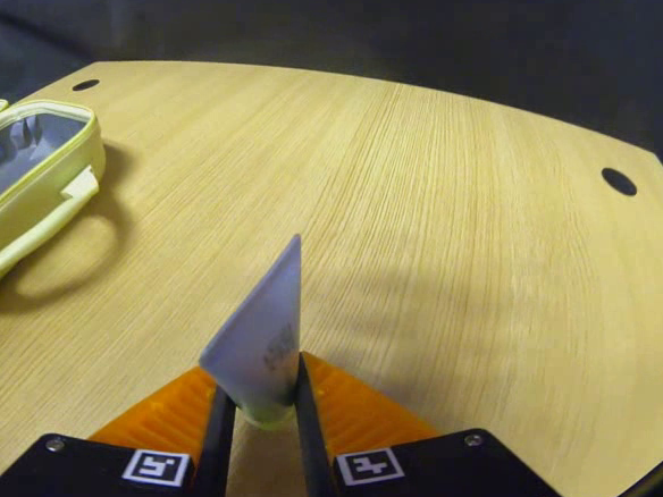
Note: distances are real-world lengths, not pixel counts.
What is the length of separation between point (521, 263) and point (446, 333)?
9.3cm

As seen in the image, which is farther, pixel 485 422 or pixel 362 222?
pixel 362 222

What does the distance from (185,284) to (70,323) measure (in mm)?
87

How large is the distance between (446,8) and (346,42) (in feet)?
0.536

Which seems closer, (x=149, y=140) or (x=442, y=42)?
(x=149, y=140)

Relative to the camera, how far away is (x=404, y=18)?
411 mm

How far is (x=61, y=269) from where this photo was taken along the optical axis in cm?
22.9

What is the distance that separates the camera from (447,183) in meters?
0.315

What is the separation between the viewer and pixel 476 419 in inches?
7.02

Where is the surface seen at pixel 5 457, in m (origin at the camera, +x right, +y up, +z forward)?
(-0.178, -0.150, 0.119)

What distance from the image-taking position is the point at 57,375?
171 millimetres

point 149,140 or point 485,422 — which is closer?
point 485,422

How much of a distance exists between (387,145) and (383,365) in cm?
24.4

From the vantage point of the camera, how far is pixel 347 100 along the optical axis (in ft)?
1.404

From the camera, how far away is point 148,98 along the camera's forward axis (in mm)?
452

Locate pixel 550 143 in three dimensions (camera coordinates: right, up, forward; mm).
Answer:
(283, 139, 396)

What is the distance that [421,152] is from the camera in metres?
0.348
